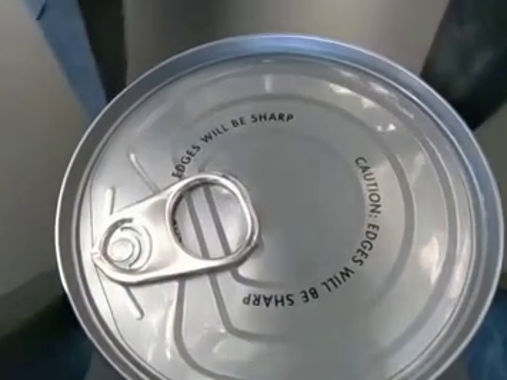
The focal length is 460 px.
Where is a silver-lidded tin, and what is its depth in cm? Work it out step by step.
Pixel: (279, 223)
Opposite edges: (57, 235), (502, 235)
Span in pixels = 502 − 57 = 445 px
Actual span ≈ 8.2 cm
Depth = focal length × actual span ÷ span in pixels = 460 × 8.2 ÷ 445 = 8.5 cm
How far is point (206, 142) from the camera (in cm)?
9.3
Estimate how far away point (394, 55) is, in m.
0.184
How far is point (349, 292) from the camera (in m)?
0.083
